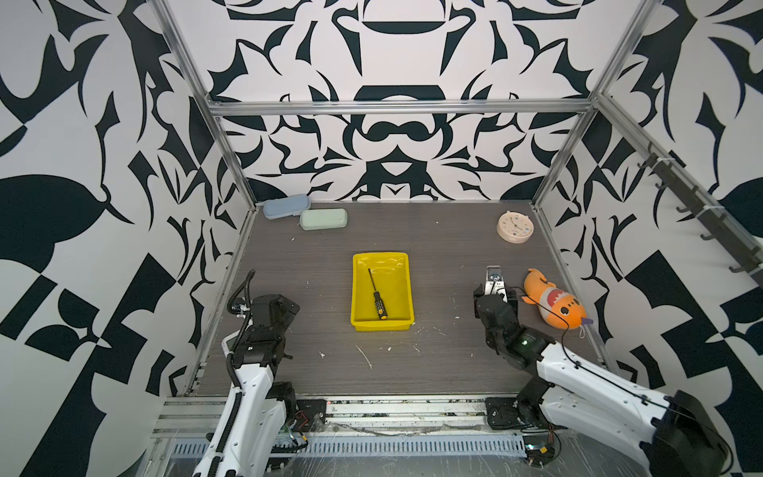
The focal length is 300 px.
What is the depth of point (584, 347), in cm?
87.0
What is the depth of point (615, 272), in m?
0.871
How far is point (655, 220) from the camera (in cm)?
74.5
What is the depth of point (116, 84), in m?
0.709
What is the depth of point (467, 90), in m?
0.933
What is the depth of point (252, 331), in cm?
63.2
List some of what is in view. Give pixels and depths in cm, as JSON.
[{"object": "blue-grey glasses case", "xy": [273, 208], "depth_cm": 118.3}, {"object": "round beige alarm clock", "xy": [513, 227], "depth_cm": 112.4}, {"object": "green glasses case", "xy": [329, 218], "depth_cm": 114.5}, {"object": "white slotted cable duct", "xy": [460, 446], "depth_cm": 71.4}, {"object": "aluminium cage frame", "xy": [587, 106], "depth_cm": 94.4}]
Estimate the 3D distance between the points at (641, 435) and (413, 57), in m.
0.943
